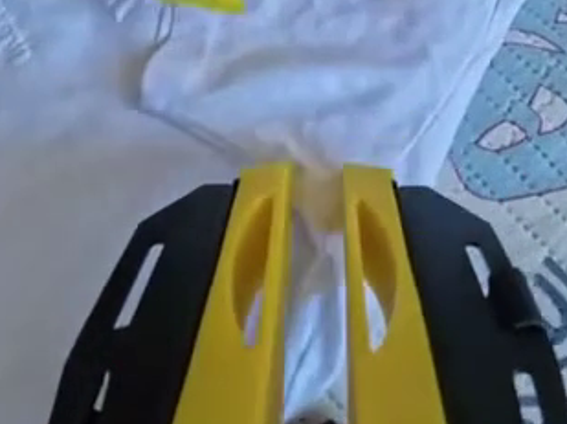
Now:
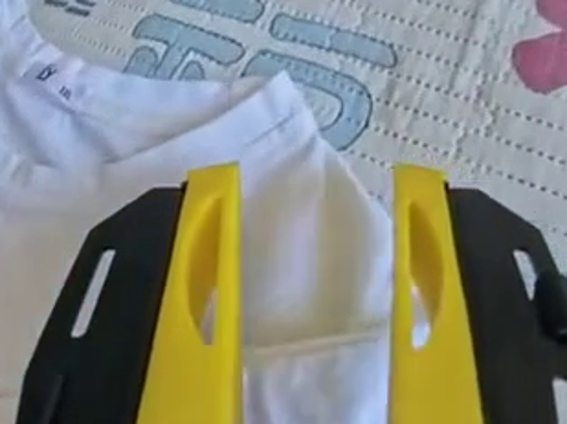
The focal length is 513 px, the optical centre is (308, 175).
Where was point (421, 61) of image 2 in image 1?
out of view
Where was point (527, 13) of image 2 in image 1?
out of view
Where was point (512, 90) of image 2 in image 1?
out of view
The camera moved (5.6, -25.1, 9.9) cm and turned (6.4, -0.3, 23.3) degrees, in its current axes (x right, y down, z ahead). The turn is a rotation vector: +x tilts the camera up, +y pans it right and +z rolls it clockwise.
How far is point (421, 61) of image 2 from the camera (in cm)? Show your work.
Match in image 1: out of view, so can't triangulate
Depth by eye ≈ 21.3 cm
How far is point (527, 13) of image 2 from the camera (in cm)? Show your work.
Match in image 1: out of view, so can't triangulate
Depth by eye ≈ 21.2 cm
